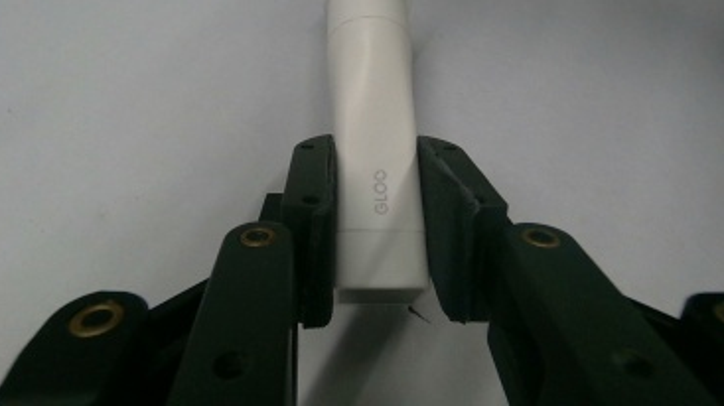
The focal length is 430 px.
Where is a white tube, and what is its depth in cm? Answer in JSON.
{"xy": [381, 247], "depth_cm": 8.8}
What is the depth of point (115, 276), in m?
0.100
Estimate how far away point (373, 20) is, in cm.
10.6
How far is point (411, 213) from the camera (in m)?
0.092
